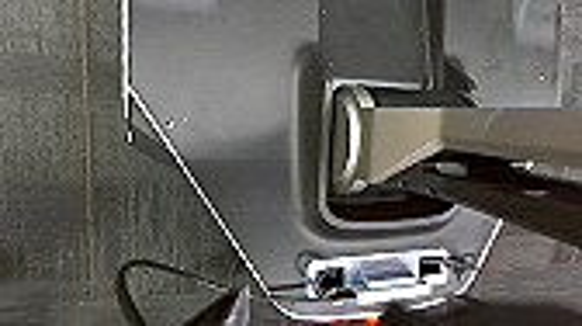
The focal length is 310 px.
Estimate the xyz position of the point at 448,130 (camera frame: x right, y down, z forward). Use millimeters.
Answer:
(128, -33, 245)

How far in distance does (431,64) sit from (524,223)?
32.0 centimetres

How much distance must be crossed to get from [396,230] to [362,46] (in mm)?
266

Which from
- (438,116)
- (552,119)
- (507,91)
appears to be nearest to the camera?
(552,119)

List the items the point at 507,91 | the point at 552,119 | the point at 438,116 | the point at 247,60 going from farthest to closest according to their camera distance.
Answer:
1. the point at 507,91
2. the point at 247,60
3. the point at 438,116
4. the point at 552,119

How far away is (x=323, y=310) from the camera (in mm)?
415

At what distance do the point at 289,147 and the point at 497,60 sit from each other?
354 millimetres

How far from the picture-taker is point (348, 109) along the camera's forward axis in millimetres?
339

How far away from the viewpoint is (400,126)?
0.928 feet

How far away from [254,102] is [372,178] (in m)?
0.170

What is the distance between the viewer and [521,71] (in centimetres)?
48.4

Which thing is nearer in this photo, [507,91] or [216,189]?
[216,189]

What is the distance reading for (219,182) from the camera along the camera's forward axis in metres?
0.377

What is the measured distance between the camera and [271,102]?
1.265ft

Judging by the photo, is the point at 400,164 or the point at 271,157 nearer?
the point at 400,164

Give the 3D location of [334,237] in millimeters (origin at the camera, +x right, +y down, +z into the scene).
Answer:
(63, 89, 417)

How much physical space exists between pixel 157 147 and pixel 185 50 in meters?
0.121

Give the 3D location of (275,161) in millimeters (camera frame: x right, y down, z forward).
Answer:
(-15, -13, 392)

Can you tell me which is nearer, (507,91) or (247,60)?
(247,60)

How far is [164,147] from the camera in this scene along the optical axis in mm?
380

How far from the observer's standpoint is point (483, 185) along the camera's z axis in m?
0.240

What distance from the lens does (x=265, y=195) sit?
1.283 feet

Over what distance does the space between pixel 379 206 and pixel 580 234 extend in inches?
10.38
